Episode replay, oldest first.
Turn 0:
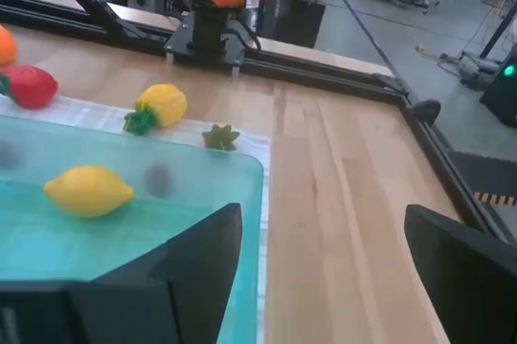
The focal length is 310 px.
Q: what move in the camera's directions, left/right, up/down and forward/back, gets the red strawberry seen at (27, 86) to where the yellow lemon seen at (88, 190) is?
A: right 11.4 cm; down 10.4 cm; back 7.6 cm
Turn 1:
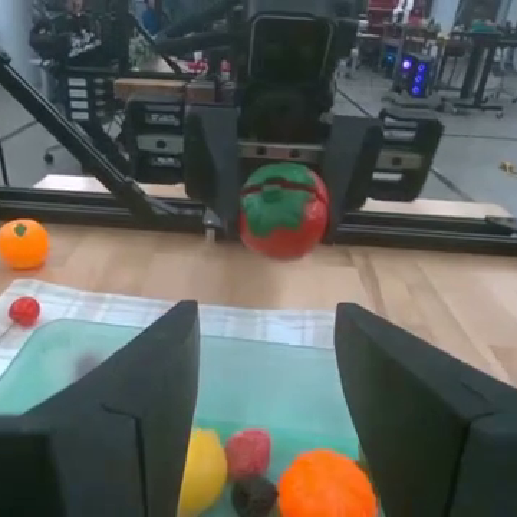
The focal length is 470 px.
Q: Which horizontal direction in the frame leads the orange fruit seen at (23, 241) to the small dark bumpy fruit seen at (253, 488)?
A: right
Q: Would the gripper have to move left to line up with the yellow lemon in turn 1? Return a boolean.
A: true
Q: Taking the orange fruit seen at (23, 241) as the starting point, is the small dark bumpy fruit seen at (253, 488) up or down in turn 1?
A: down
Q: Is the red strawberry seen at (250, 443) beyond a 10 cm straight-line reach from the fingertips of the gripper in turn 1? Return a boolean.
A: true
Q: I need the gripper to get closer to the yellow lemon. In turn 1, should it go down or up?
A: down
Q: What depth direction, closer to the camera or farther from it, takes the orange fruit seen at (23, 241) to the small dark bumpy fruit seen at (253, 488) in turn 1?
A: closer
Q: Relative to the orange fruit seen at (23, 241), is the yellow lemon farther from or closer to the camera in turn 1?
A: closer
